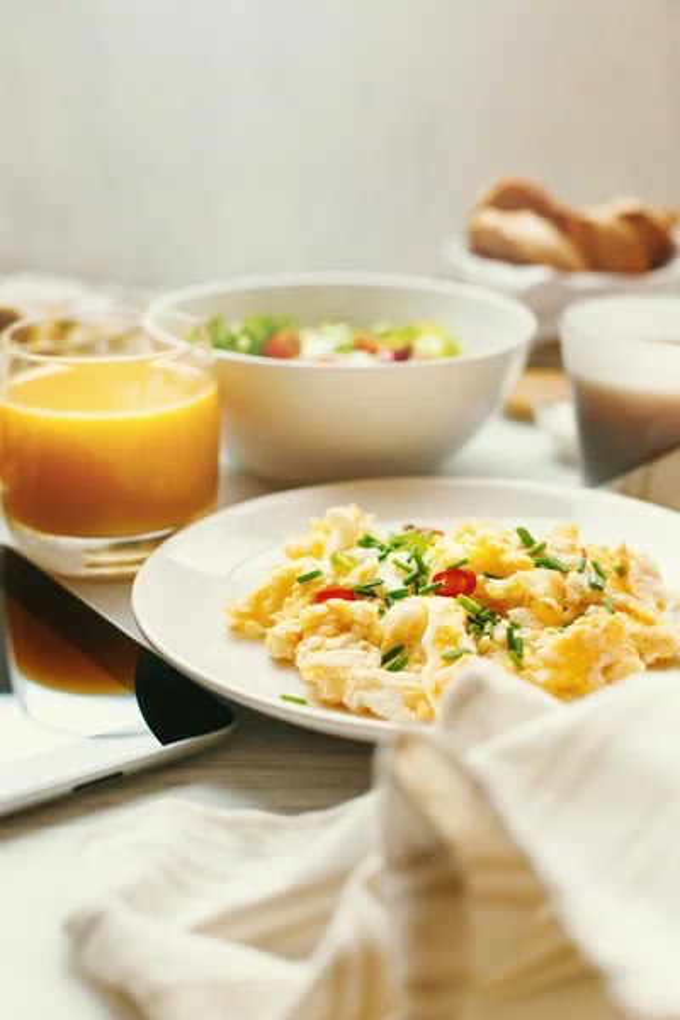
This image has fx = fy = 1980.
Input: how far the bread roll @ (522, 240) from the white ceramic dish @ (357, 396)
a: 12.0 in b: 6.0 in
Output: a
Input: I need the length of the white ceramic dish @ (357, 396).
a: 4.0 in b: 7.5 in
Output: b
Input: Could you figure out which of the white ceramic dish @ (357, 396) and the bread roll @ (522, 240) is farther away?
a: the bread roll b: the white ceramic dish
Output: a
